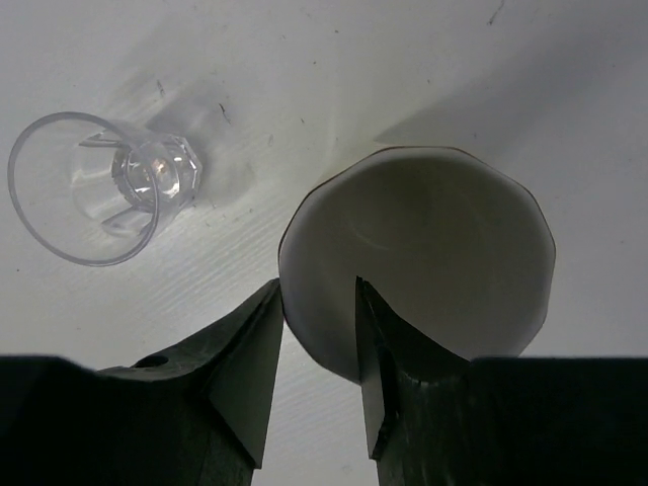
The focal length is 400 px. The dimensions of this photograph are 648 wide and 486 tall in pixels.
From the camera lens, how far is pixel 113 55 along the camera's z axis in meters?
0.214

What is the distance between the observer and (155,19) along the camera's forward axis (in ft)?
0.681

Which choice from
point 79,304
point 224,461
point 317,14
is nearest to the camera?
point 224,461

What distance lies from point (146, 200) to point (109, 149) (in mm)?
35

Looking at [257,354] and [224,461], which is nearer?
[224,461]

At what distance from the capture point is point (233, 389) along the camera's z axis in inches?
3.09

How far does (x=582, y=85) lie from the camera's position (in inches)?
8.11

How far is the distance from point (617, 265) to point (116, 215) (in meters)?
0.302

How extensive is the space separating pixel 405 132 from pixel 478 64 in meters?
0.050

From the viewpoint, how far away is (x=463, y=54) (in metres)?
0.205

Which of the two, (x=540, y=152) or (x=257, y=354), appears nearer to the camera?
(x=257, y=354)

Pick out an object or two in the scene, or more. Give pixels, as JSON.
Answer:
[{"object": "pale yellow-green cup", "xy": [436, 253]}, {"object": "clear glass tumbler", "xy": [100, 192]}]

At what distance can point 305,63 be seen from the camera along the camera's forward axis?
21.0cm

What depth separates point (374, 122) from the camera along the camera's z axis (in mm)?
217

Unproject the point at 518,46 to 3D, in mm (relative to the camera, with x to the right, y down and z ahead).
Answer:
(96, -100, 202)

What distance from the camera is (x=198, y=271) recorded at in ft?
0.814

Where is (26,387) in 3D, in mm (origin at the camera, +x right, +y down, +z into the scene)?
(-25, 12, 33)

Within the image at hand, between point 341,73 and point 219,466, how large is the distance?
19.1cm
